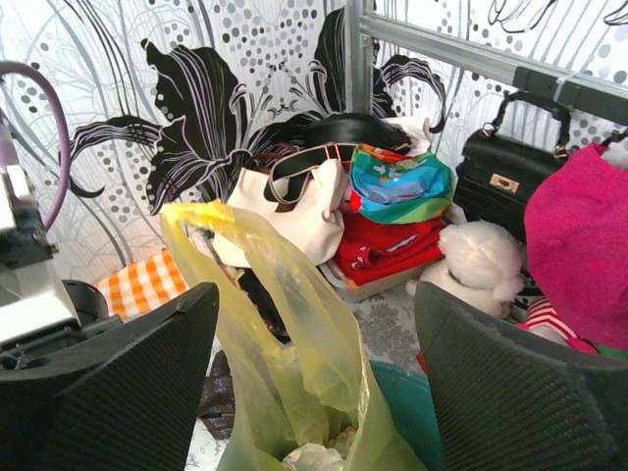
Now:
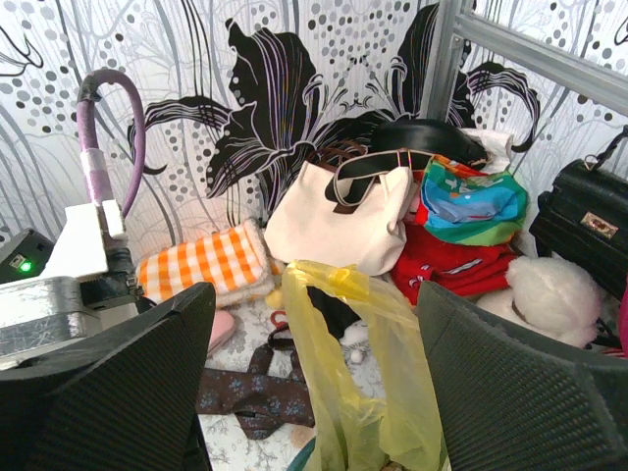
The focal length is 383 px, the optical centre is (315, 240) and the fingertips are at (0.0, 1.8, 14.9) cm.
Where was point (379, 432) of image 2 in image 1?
[302, 376]
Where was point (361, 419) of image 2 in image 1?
[284, 367]
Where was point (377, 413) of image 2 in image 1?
[298, 360]
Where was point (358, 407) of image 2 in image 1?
[280, 357]
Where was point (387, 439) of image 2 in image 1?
[309, 380]
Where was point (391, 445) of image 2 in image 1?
[314, 386]
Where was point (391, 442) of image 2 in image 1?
[313, 382]
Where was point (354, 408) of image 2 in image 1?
[276, 358]
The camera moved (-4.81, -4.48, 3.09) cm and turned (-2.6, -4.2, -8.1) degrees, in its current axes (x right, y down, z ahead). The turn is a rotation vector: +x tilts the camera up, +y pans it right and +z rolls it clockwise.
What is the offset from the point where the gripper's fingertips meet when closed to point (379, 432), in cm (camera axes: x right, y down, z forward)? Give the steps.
Same point in image 1: (302, 376)
Lens distortion: small
With the camera's turn undone = (302, 376) rotated by (2.6, 4.2, 8.1) degrees = (312, 355)
Parallax in y = 355 − 432 = -77 px
Pixels from centre = 355 − 240 = 115 px
Depth = (focal length × move down − pixels from centre × move ahead) ÷ parallax = (383 × (-4.48) − 115 × 3.09) ÷ (-77) = (-1715.84 − 355.35) ÷ (-77) = -2071.19 ÷ (-77) = 26.9 cm
Right of the camera = (x − centre x) × depth ÷ focal length = (379 − 315) × 26.9 ÷ 383 = 4.5 cm
Down from the camera = (y − centre y) × depth ÷ focal length = (432 − 240) × 26.9 ÷ 383 = 13.5 cm
Offset = (right, down, depth) − fingertips = (4.5, 13.5, 26.9) − (0.0, 1.8, 14.9) = (4.5, 11.7, 12.0) cm
Between the fingers? no
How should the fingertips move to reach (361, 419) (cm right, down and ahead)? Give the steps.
Same point in image 1: (284, 367)
Lens distortion: small
With the camera's turn undone = (284, 367) rotated by (2.6, 4.2, 8.1) degrees = (296, 344)
Parallax in y = 344 − 419 = -75 px
Pixels from centre = 344 − 240 = 104 px
Depth = (focal length × move down − pixels from centre × move ahead) ÷ parallax = (383 × (-4.48) − 104 × 3.09) ÷ (-75) = (-1715.84 − 321.36) ÷ (-75) = -2037.2 ÷ (-75) = 27.2 cm
Right of the camera = (x − centre x) × depth ÷ focal length = (361 − 315) × 27.2 ÷ 383 = 3.3 cm
Down from the camera = (y − centre y) × depth ÷ focal length = (419 − 240) × 27.2 ÷ 383 = 12.7 cm
Offset = (right, down, depth) − fingertips = (3.3, 12.7, 27.2) − (0.0, 1.8, 14.9) = (3.3, 10.9, 12.3) cm
Between the fingers? no
